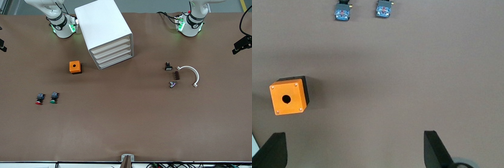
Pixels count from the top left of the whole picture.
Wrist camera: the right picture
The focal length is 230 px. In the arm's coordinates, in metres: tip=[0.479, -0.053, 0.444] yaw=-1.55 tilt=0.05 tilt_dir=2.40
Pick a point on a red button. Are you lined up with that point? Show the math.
Red button: pixel (385, 0)
Going straight down, the gripper lands at: (370, 46)
Error right in the image ≈ 0.038 m
Error up in the image ≈ 0.116 m
Image right, in the arm's axes = (cos(yaw), sin(yaw)) = (cos(-1.55), sin(-1.55)) = (0.021, -1.000)
Image up, in the arm's axes = (-sin(yaw), cos(yaw)) = (1.000, 0.021)
Move = error right × image right + error up × image up = 0.038 × (0.021, -1.000) + 0.116 × (1.000, 0.021) = (0.117, -0.036) m
Goal = tip + move = (0.479, -0.053) + (0.117, -0.036) = (0.596, -0.089) m
Distance to move = √(0.117² + (-0.036)²) = 0.122 m
Lined up (within 0.02 m)? 0.122 ≥ 0.02, so no
